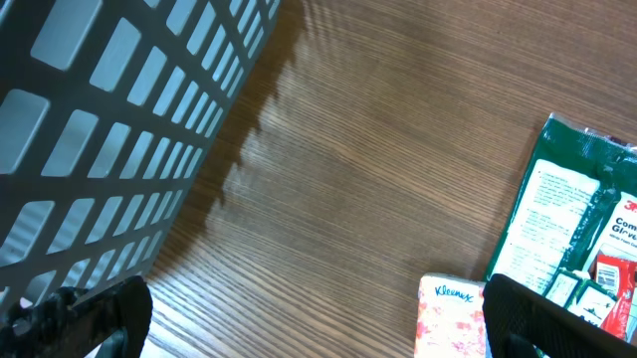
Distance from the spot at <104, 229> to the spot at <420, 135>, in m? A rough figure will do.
0.26 m
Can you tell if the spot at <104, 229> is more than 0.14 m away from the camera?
yes
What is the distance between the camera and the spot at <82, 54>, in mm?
116 mm
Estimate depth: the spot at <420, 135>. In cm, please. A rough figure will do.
30 cm
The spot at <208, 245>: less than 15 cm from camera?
no
